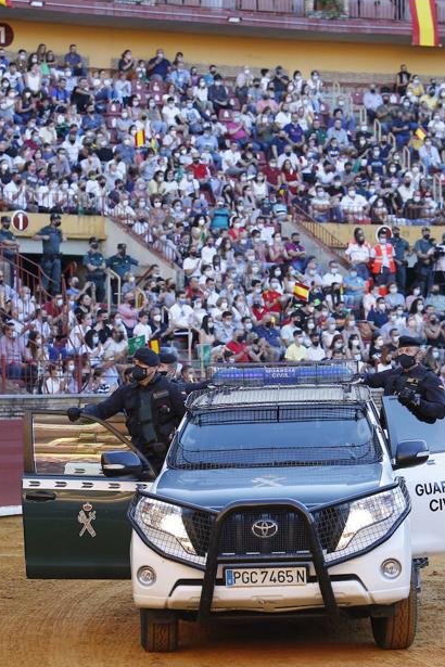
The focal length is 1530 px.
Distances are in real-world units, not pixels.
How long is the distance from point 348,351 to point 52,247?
572cm

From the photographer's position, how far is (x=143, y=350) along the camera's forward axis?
11505 mm

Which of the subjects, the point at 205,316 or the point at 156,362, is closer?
the point at 156,362

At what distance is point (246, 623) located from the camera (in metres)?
11.2

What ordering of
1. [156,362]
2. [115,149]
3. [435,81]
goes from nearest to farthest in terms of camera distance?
[156,362] < [115,149] < [435,81]

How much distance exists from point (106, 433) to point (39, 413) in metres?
0.54

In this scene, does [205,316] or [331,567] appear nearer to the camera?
[331,567]

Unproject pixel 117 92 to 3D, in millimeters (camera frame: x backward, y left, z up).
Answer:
(-33763, 2293, 5277)

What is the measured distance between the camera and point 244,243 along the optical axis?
2992cm

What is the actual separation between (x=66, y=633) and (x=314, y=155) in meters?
25.1

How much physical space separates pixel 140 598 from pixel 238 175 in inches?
938

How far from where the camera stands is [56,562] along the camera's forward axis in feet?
34.4

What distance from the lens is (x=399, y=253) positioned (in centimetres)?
3216

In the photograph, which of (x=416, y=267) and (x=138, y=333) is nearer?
(x=138, y=333)

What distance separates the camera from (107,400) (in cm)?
1170

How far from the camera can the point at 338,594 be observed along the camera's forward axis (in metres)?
9.20

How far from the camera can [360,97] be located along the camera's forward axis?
41.0 m

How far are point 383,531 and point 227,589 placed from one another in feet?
3.36

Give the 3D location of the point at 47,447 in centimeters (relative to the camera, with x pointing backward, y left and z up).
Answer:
(-1089, 125, -81)

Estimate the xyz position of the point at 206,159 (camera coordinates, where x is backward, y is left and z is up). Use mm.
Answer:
(-32309, 330, 3648)

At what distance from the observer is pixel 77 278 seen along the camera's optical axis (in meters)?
28.7

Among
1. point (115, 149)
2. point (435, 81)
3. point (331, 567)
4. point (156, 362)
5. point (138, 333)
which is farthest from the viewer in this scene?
point (435, 81)

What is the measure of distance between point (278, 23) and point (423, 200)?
920cm
